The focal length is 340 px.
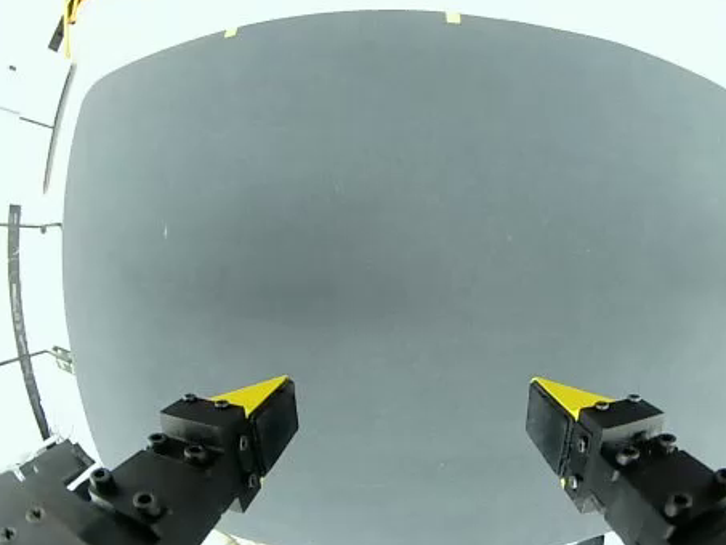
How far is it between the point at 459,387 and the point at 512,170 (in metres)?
0.218

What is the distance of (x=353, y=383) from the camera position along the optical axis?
0.326m

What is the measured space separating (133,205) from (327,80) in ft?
0.938

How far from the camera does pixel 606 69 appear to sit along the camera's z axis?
0.265 metres

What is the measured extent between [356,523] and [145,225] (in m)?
0.446

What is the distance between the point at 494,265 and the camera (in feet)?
0.985

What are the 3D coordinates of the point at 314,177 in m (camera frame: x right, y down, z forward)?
(-0.048, -0.092, 0.321)

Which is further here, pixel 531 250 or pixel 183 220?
pixel 183 220

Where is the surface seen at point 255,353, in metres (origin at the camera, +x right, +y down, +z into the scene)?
(-0.115, 0.085, 0.341)

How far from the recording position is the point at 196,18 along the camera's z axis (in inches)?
13.25

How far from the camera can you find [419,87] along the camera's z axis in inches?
11.86

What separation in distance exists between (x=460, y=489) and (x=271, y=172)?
0.400m

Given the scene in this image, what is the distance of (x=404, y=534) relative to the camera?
0.329m

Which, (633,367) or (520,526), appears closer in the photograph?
(633,367)

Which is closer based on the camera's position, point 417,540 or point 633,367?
point 633,367

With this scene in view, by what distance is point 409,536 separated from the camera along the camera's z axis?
1.076 feet

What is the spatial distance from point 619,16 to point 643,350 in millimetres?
437

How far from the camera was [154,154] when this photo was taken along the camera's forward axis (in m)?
0.352

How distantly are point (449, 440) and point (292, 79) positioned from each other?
41.7 cm

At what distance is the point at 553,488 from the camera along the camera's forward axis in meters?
0.298

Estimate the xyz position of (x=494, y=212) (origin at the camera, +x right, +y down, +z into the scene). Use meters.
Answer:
(0.122, -0.057, 0.298)
